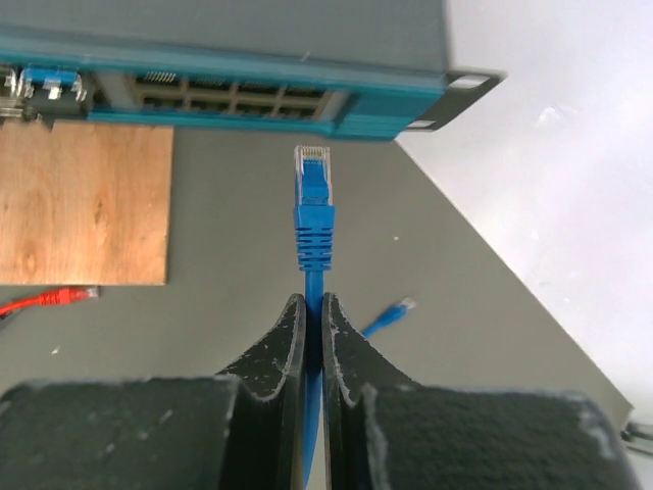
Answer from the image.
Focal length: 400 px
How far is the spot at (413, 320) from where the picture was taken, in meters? The spot at (413, 320) sits about 0.439 m away.
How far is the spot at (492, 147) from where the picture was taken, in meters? The spot at (492, 147) sits about 0.388 m away.
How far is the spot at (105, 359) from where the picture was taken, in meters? The spot at (105, 359) sits about 0.348 m away.
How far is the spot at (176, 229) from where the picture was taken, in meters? The spot at (176, 229) sits about 0.385 m away.
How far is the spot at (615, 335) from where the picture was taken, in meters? The spot at (615, 335) sits about 0.442 m away.
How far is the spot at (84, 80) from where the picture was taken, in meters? The spot at (84, 80) sits about 0.103 m away.
